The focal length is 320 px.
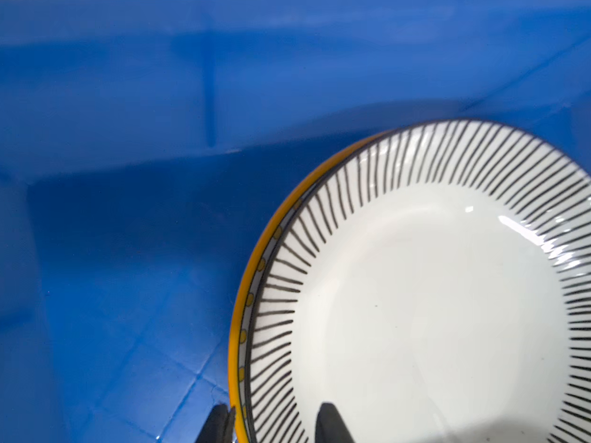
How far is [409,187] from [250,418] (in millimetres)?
116

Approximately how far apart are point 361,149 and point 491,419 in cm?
15.4

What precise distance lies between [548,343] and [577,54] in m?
0.132

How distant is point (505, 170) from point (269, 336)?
5.17 inches

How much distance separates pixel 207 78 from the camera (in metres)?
0.102

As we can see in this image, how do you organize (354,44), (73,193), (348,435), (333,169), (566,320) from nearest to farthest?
(348,435)
(354,44)
(333,169)
(73,193)
(566,320)

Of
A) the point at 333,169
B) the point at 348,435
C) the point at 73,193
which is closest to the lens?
the point at 348,435

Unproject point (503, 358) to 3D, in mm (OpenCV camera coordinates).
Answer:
(112, 70, 178)

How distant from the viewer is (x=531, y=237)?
17.6 centimetres

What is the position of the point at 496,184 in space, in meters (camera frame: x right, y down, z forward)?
(0.096, -0.016, 0.164)

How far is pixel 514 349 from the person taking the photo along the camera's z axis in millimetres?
179

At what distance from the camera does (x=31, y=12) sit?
0.234ft

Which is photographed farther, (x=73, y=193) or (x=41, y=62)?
(x=73, y=193)

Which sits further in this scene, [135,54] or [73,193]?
[73,193]

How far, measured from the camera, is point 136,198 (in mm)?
157

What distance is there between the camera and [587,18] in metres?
0.125

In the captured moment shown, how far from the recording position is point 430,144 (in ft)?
0.475

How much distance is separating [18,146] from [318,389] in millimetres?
156

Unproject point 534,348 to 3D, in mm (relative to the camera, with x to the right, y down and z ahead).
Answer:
(128, 65, 179)

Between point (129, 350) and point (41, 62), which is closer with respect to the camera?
point (41, 62)

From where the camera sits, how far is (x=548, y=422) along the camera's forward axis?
171mm

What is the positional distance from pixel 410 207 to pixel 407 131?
37 mm

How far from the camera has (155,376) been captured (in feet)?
0.500
